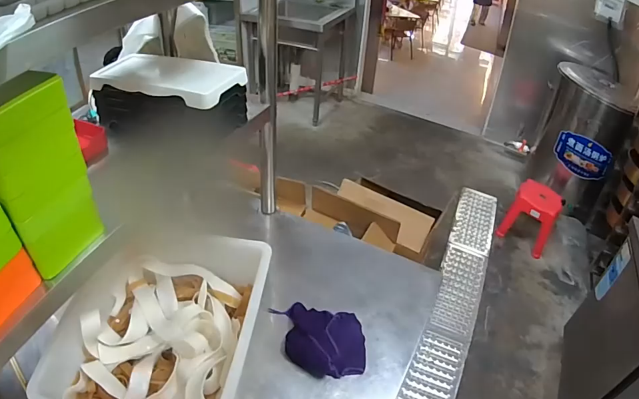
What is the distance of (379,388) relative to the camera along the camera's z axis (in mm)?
672

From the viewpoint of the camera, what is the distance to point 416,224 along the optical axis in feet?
5.58

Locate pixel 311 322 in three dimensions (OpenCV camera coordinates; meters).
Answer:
(-0.014, 0.223, 0.724)

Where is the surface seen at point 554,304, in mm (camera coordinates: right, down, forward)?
(1284, 529, 1907)

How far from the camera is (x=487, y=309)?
179.7 centimetres

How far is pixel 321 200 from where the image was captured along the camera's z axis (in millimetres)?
1771

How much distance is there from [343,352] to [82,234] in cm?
47.3

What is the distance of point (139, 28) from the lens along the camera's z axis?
0.74 meters

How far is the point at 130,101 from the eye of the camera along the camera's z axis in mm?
655

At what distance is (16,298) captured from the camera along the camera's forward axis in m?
0.38

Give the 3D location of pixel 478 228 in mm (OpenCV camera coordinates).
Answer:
(901, 151, 2207)

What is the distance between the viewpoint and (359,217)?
65.90 inches

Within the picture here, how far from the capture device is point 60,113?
0.38 meters
